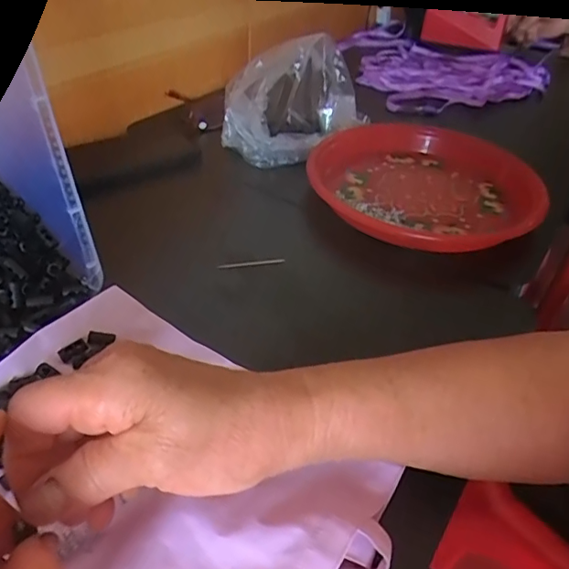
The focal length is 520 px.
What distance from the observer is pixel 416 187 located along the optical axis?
0.560 m

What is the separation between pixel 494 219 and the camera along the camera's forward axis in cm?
52.6

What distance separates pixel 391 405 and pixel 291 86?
17.27 inches

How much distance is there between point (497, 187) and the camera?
0.558 meters

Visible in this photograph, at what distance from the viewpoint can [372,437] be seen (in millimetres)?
246

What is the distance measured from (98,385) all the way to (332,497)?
143 mm

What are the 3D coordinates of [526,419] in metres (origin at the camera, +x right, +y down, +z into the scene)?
(0.125, 0.070, 0.270)

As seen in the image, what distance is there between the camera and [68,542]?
0.862 ft

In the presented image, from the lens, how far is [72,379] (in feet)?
0.690

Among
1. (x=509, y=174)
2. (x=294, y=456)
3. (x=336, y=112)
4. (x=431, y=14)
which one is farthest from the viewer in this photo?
(x=431, y=14)

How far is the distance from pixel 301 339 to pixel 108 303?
0.148 meters

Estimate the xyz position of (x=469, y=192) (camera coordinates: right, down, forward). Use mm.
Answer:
(195, -97, 551)

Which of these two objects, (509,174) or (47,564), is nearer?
(47,564)

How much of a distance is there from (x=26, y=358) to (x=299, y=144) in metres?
0.361

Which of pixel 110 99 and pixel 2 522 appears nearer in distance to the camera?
pixel 2 522

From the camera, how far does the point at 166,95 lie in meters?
0.666

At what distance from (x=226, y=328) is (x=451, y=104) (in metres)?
0.530

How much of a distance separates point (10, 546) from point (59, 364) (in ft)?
0.477

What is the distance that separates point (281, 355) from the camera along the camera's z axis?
0.403m

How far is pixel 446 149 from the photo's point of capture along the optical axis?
0.596 meters

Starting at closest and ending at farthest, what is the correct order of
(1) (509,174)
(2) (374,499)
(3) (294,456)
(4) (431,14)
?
(3) (294,456)
(2) (374,499)
(1) (509,174)
(4) (431,14)

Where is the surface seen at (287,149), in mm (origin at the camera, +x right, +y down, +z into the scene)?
(4, -148, 574)

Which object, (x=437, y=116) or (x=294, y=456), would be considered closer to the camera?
(x=294, y=456)
